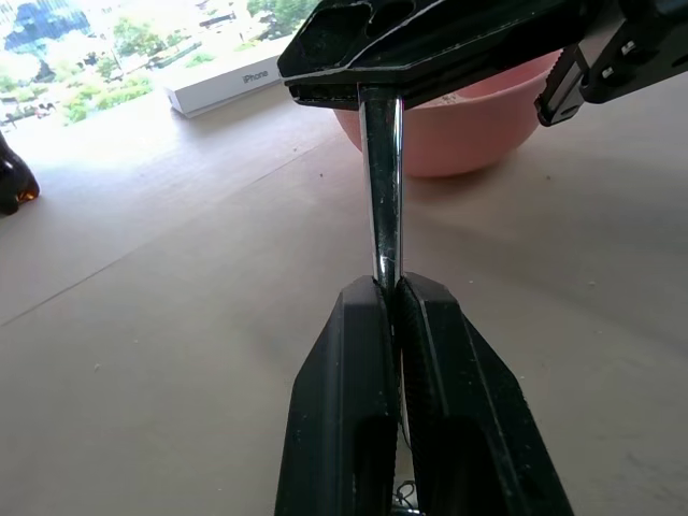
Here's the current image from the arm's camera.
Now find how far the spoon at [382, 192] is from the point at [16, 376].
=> 191 millimeters
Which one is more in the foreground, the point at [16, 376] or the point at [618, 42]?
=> The point at [618, 42]
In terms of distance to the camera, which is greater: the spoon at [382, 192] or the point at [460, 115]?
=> The point at [460, 115]
